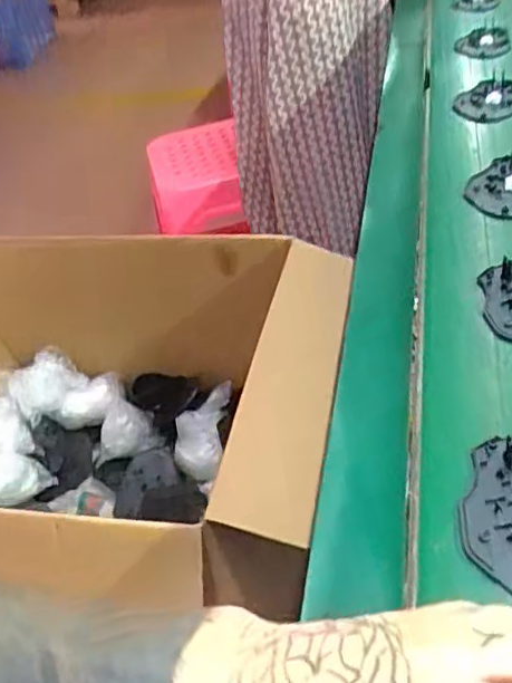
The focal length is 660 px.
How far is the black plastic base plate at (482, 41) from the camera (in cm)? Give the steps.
Opposite edges: (454, 46), (509, 41)
True size ≈ 8.2 cm
Size in pixels = √((509 − 454)² + (46 − 41)²) = 55 px
Distance from the camera = focal length × true size ÷ size in pixels = 660 × 8.2 ÷ 55 = 98.4 cm
